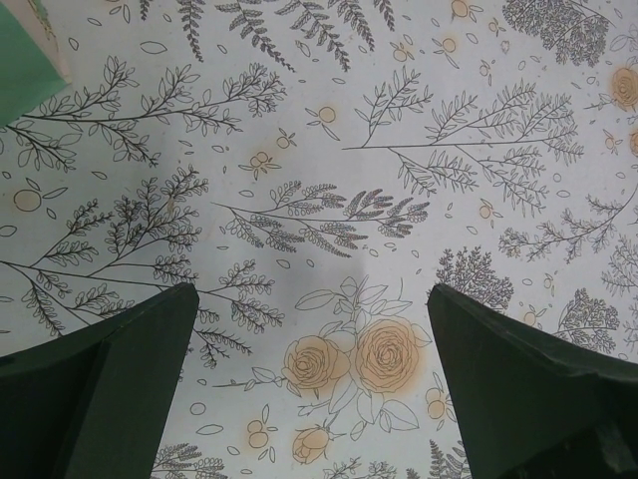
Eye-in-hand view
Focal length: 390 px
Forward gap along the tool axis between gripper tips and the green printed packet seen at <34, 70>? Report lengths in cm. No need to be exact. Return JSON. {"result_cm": 5}
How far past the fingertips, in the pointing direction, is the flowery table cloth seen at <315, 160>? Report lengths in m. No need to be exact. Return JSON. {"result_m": 0.07}
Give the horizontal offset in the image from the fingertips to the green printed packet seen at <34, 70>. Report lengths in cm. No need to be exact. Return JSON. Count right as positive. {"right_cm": -10}
